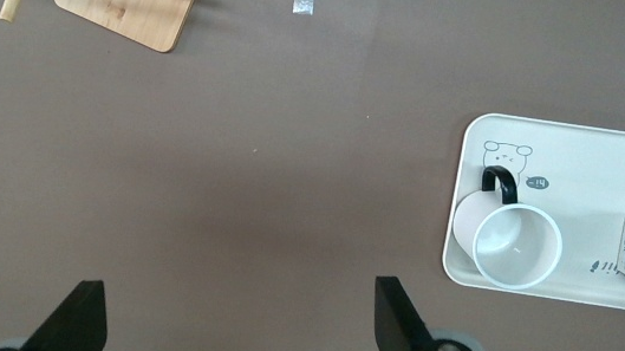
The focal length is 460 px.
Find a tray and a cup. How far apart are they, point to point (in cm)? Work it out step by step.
Tray: pixel (579, 173), depth: about 55.8 cm
Cup: pixel (510, 238), depth: about 56.8 cm
Gap in the image plane: about 11.5 cm
Depth gap = 56.8 - 55.8 = 1.0 cm
Total distance = sqrt(gap in the image plane^2 + depth gap^2) = sqrt(11.5^2 + 1.0^2) = 11.5 cm
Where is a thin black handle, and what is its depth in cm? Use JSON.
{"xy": [493, 173], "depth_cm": 51.7}
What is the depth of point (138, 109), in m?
0.57
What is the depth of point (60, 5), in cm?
56.5
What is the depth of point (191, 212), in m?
0.58
